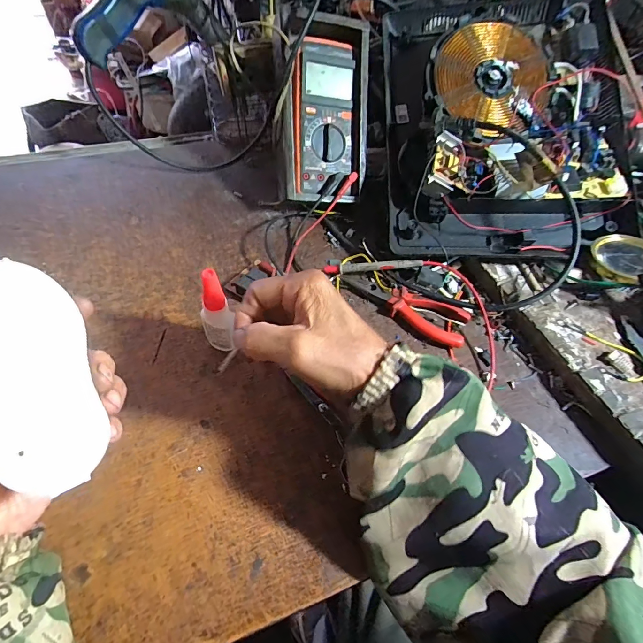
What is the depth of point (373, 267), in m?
0.43
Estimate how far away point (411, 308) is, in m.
0.41
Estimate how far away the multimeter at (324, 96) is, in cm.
45.9
